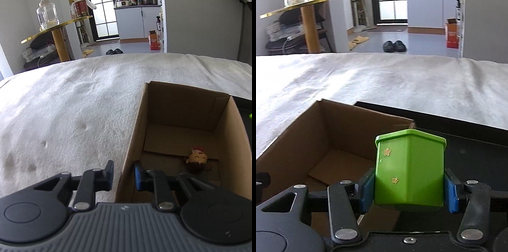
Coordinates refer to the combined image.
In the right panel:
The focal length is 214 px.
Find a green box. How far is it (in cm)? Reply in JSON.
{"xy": [410, 172], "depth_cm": 11.2}
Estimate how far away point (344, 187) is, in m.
0.090
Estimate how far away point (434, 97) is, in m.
0.497
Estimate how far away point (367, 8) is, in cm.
300.6
